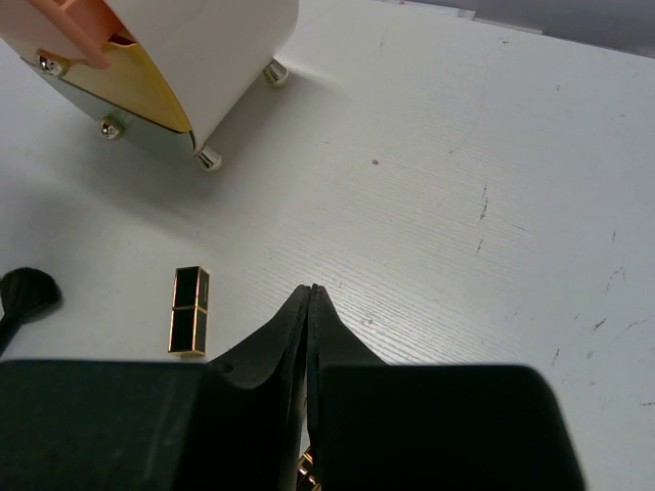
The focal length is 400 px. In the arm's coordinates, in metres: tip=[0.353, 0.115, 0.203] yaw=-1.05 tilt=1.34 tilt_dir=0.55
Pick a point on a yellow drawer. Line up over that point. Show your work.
Yellow drawer: pixel (154, 97)
Where the gripper would land: (352, 375)
Offset right in the image: about -0.131 m
Offset up in the image: about 0.178 m
Image right, in the arm's axes = (cos(yaw), sin(yaw)) = (cos(-1.05), sin(-1.05)) = (0.498, -0.867)
Image up, in the arm's axes = (-sin(yaw), cos(yaw)) = (0.867, 0.498)
Move = offset right * image right + offset up * image up = -0.131 * (0.498, -0.867) + 0.178 * (0.867, 0.498) = (0.089, 0.202) m
Target = tip + move = (0.353, 0.115) + (0.089, 0.202) = (0.442, 0.317) m
Length of the move = sqrt(0.089^2 + 0.202^2) = 0.221 m
Already lined up (within 0.02 m)? 0.221 >= 0.02, so no
